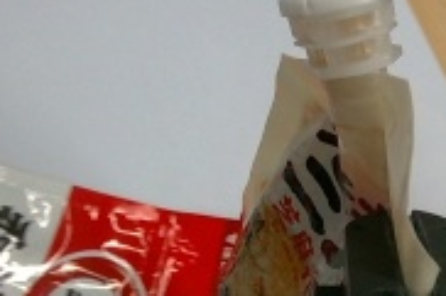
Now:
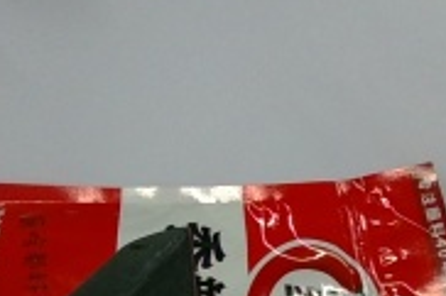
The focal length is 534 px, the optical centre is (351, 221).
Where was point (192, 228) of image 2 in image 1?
[4, 211]
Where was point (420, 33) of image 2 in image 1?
hidden
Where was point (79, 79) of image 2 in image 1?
out of view
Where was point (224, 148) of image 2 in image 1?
[71, 144]
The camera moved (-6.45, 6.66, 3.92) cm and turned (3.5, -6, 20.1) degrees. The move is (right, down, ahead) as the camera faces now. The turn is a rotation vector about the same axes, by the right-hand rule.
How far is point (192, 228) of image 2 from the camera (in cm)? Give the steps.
Match in image 1: (4, 211)
Lens distortion: small
With the camera's turn undone = (4, 211) rotated by (-3.5, 6, -20.1) degrees = (98, 347)
Shift in y = 347 - 228 = 119 px
Pixels from centre = 347 - 221 = 126 px
Depth = (focal length * move down - pixels from centre * move ahead) / shift = (534 * 6.66 - 126 * 3.92) / 119 = (3556.44 - 493.92) / 119 = 3062.52 / 119 = 25.7 cm
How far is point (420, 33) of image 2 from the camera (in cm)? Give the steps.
Match in image 1: hidden, so can't triangulate
Depth by eye ≈ 36.3 cm
